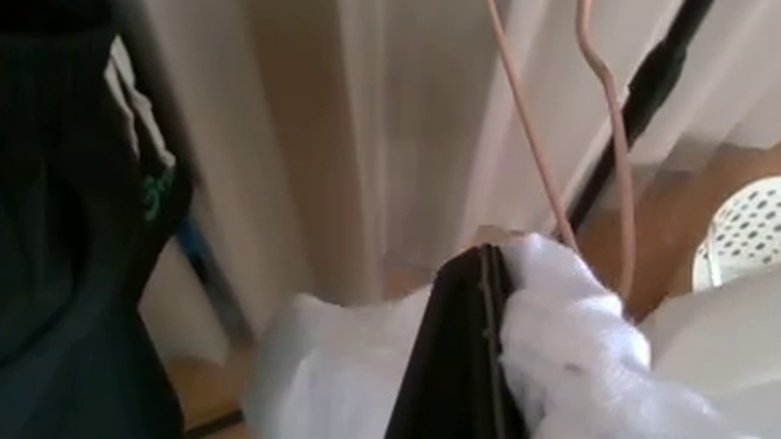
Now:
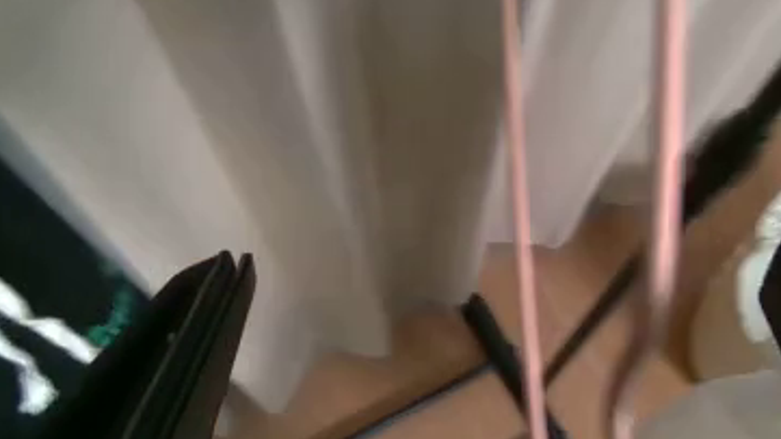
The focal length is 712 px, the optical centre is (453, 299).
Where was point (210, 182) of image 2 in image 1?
[250, 93]
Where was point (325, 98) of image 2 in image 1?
[353, 27]
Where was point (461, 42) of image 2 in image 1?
[467, 3]
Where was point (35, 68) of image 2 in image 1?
out of view
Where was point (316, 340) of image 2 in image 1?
[314, 286]
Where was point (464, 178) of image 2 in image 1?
[459, 136]
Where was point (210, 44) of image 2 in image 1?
out of view
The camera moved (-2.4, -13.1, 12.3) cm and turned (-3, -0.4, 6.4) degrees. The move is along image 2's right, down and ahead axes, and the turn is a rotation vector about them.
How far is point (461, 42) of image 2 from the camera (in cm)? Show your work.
Same point in image 1: (467, 3)
Lens distortion: small
With the camera's turn undone = (467, 3) rotated by (3, 0.4, -6.4) degrees = (436, -42)
Shift in y = -42 - 42 = -84 px
Pixels from centre = -42 - 299 = -341 px
Depth = (focal length × move down - pixels from centre × move ahead) / shift = (712 × (-13.1) - (-341) × 12.3) / (-84) = (-9327.2 - (-4194.3)) / (-84) = -5132.9 / (-84) = 61.1 cm
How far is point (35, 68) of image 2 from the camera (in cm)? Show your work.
Same point in image 1: out of view, so can't triangulate
Depth by eye ≈ 37.3 cm
